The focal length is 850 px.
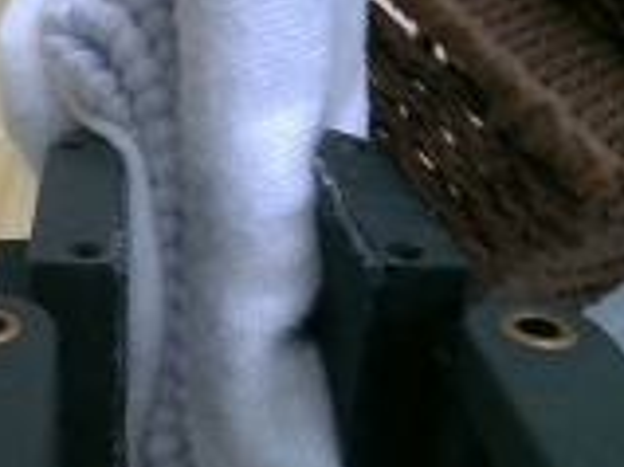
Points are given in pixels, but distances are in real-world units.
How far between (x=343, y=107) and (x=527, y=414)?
0.048 metres

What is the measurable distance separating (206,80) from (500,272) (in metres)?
0.137

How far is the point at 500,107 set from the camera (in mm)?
199

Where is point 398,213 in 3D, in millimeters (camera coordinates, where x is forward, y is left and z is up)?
(88, -8, 2)

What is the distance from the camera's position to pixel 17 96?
110mm

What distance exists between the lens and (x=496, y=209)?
0.695 feet

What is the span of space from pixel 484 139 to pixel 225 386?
0.130 m

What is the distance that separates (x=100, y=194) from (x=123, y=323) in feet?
0.045

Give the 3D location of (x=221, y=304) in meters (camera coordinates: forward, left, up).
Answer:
(0.093, 0.010, -0.008)

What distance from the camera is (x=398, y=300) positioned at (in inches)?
3.18

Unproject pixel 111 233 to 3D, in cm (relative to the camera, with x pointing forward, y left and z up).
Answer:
(8.0, 1.9, 0.0)

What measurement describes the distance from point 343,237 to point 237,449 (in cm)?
2.5

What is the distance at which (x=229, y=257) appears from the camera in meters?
0.093

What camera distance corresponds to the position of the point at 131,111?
10.0cm

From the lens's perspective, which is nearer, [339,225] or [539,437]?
[539,437]

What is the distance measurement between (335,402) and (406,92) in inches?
5.45

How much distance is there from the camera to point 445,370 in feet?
0.270

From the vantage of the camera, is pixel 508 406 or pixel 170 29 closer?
pixel 508 406

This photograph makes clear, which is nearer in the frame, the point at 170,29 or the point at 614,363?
the point at 614,363

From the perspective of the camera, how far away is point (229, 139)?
0.303 ft

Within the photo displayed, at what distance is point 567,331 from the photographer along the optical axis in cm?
7.8
